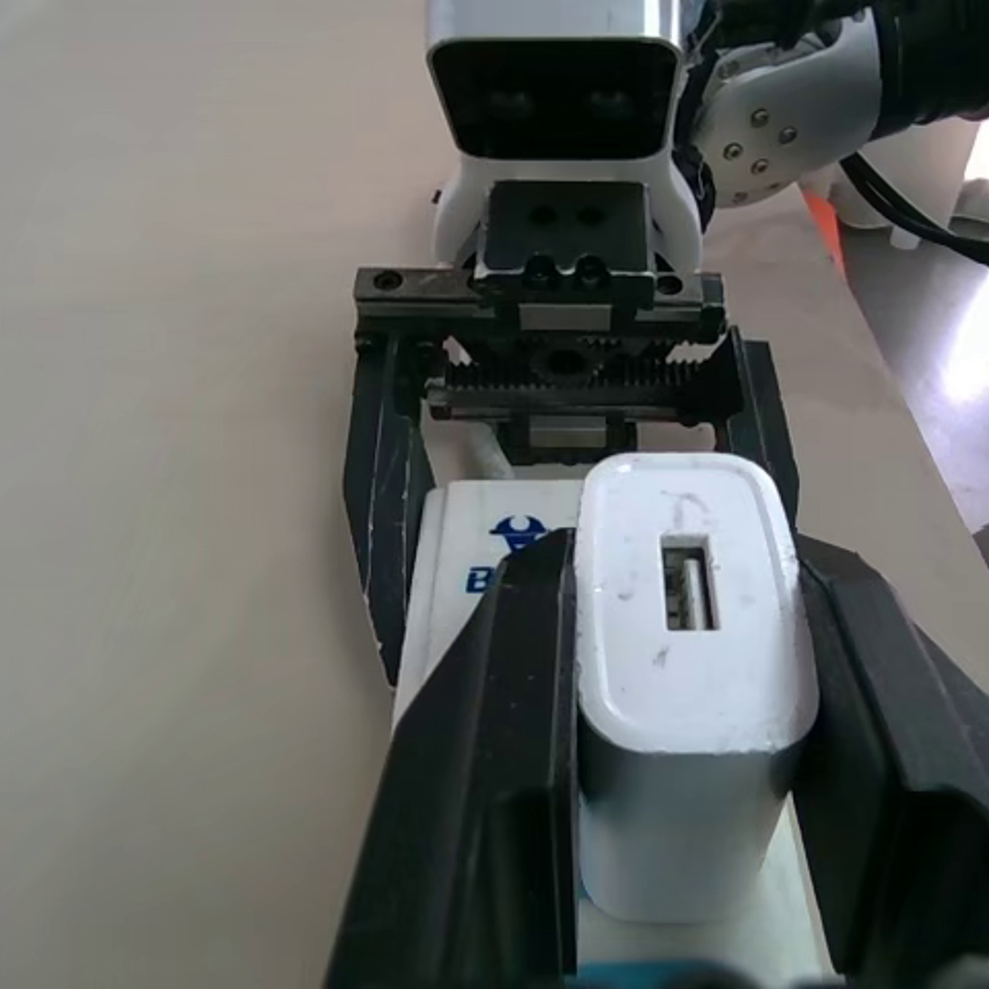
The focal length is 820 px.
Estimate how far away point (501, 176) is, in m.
0.174
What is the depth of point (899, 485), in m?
0.207
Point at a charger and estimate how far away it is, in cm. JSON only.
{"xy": [685, 670], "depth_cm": 7.5}
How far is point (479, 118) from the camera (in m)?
0.154
